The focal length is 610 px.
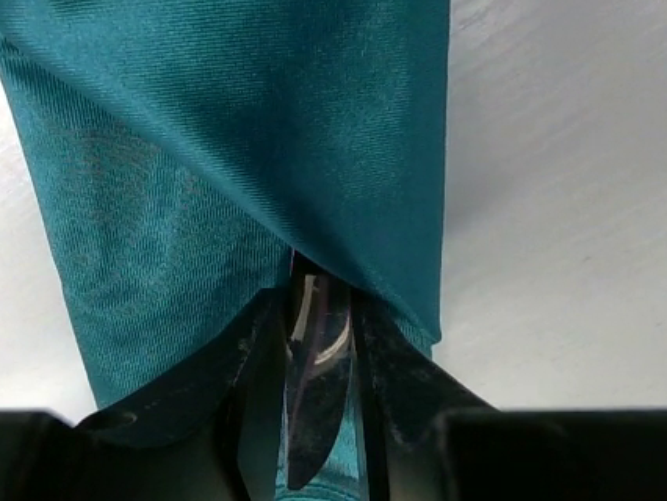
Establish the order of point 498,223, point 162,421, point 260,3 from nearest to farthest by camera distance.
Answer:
1. point 162,421
2. point 260,3
3. point 498,223

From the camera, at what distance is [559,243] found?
0.523 feet

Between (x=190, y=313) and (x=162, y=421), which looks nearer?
(x=162, y=421)

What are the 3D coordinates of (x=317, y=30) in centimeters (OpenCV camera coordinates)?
(-0.3, -4.0, 11.1)

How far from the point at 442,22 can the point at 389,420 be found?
78 millimetres

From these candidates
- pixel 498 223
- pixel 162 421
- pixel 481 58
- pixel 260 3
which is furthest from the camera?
pixel 498 223

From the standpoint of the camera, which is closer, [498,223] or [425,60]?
[425,60]

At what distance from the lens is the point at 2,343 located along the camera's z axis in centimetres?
17.0

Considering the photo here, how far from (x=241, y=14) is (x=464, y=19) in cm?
4.8

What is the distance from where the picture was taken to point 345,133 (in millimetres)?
122

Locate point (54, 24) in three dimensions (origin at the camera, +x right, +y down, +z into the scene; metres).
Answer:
(-0.050, -0.041, 0.109)

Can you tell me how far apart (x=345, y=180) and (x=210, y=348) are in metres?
0.04

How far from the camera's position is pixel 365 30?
4.40 inches

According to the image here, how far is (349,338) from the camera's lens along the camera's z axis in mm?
148

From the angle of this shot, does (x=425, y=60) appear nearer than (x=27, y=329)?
Yes

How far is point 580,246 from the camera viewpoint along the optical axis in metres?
0.16

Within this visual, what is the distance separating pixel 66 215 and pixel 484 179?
0.10 metres

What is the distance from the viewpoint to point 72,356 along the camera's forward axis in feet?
0.57

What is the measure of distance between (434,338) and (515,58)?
77 millimetres

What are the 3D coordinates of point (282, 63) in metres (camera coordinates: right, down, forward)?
(-0.009, -0.035, 0.114)

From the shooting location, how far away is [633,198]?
152mm

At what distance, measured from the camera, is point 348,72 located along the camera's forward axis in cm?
11.6

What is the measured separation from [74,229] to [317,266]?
0.06 meters
